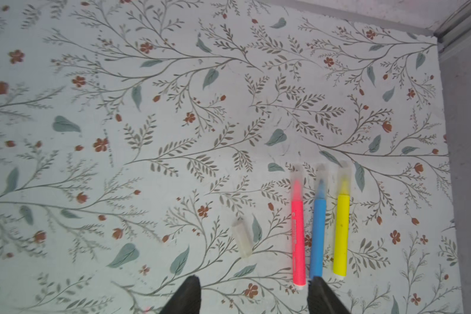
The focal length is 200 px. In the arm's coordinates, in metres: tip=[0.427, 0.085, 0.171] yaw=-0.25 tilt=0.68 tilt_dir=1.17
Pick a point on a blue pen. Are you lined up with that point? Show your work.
Blue pen: pixel (317, 251)
Where the gripper would land if lowered straight down: (237, 244)
Gap right in the picture ≈ 0.098 m
Gap up in the picture ≈ -0.008 m
Picture right, in the arm's axes = (cos(yaw), sin(yaw)) = (cos(-0.25), sin(-0.25)) = (0.969, -0.247)
Picture up, in the arm's axes = (-sin(yaw), cos(yaw)) = (0.247, 0.969)
Move = gap right × picture right + gap up × picture up = 0.098 × (0.969, -0.247) + (-0.008) × (0.247, 0.969) = (0.093, -0.032) m
Goal = tip + move = (0.427, 0.085) + (0.093, -0.032) = (0.520, 0.053) m
Length of the move = √(0.093² + (-0.032)²) = 0.098 m
Lined up (within 0.02 m)? 0.098 ≥ 0.02, so no
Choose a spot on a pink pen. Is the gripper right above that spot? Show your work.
Pink pen: pixel (299, 274)
Where the gripper would land if lowered straight down: (237, 244)
Gap right in the picture ≈ 0.074 m
Gap up in the picture ≈ -0.033 m
Picture right, in the arm's axes = (cos(yaw), sin(yaw)) = (cos(-0.25), sin(-0.25)) = (0.969, -0.247)
Picture up, in the arm's axes = (-sin(yaw), cos(yaw)) = (0.247, 0.969)
Move = gap right × picture right + gap up × picture up = 0.074 × (0.969, -0.247) + (-0.033) × (0.247, 0.969) = (0.064, -0.050) m
Goal = tip + move = (0.427, 0.085) + (0.064, -0.050) = (0.491, 0.035) m
Length of the move = √(0.064² + (-0.050)²) = 0.081 m
Lined up (within 0.02 m)? 0.081 ≥ 0.02, so no
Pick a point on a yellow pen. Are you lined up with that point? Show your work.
Yellow pen: pixel (343, 204)
Where the gripper would land if lowered straight down: (237, 244)
Gap right in the picture ≈ 0.137 m
Gap up in the picture ≈ 0.045 m
Picture right, in the arm's axes = (cos(yaw), sin(yaw)) = (cos(-0.25), sin(-0.25)) = (0.969, -0.247)
Picture up, in the arm's axes = (-sin(yaw), cos(yaw)) = (0.247, 0.969)
Move = gap right × picture right + gap up × picture up = 0.137 × (0.969, -0.247) + 0.045 × (0.247, 0.969) = (0.144, 0.010) m
Goal = tip + move = (0.427, 0.085) + (0.144, 0.010) = (0.571, 0.095) m
Length of the move = √(0.144² + 0.010²) = 0.144 m
Lined up (within 0.02 m)? 0.144 ≥ 0.02, so no
